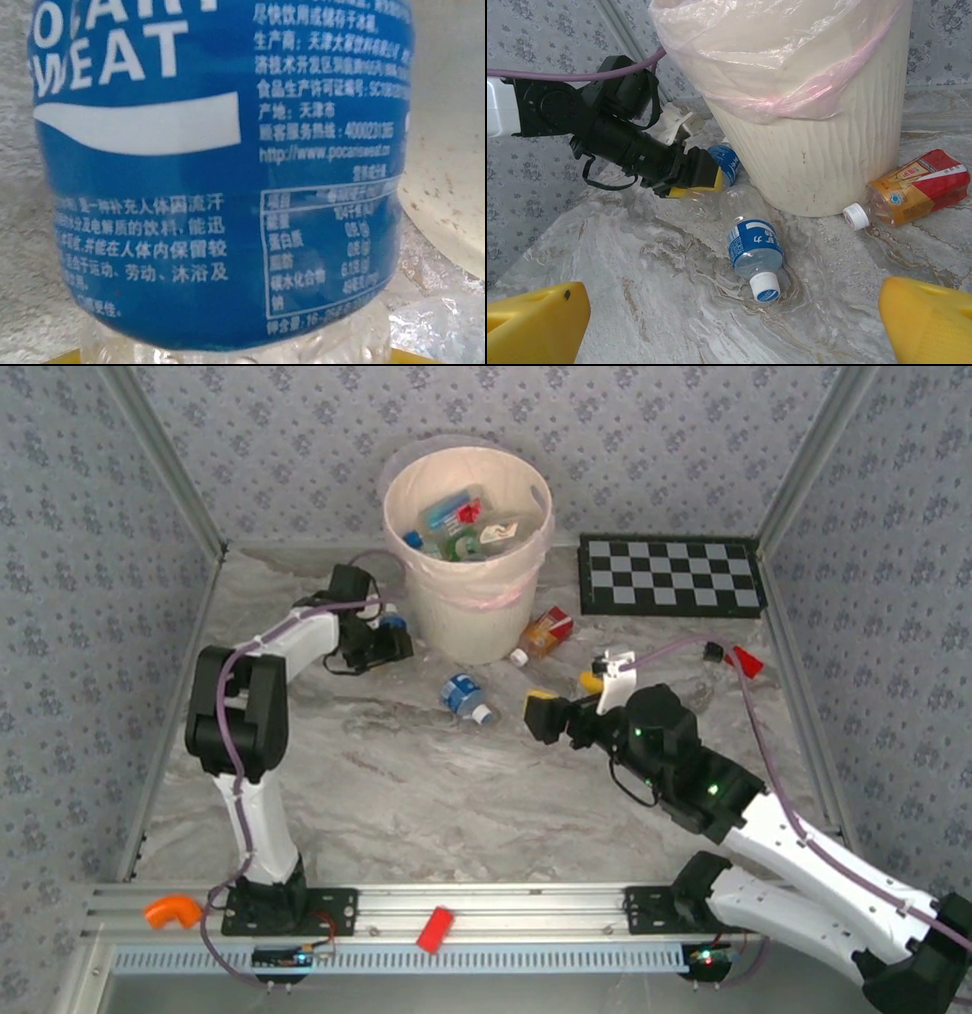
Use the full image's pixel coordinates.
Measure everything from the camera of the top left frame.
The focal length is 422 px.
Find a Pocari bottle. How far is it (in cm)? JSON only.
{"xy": [220, 170], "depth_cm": 5.6}
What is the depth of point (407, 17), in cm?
6.8
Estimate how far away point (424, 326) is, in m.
0.153
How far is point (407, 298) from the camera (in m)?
0.148
